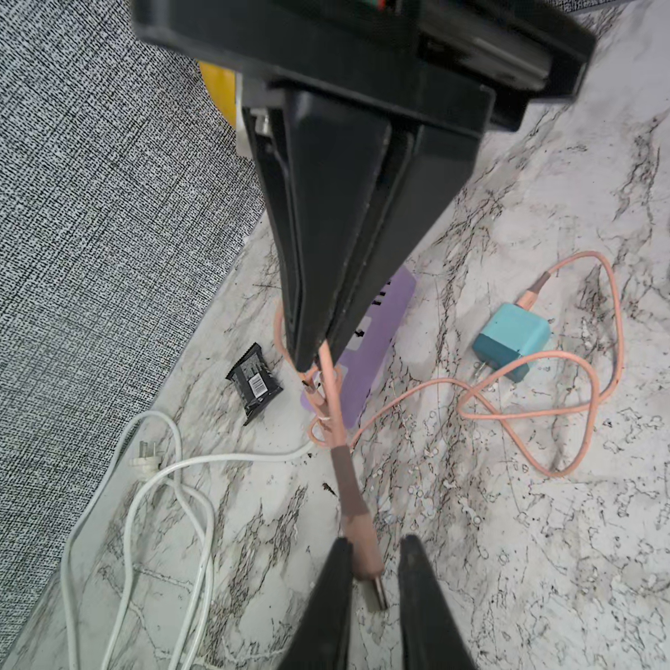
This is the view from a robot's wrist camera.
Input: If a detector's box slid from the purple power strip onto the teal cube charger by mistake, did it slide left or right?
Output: right
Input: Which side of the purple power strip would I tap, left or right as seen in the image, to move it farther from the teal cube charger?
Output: right
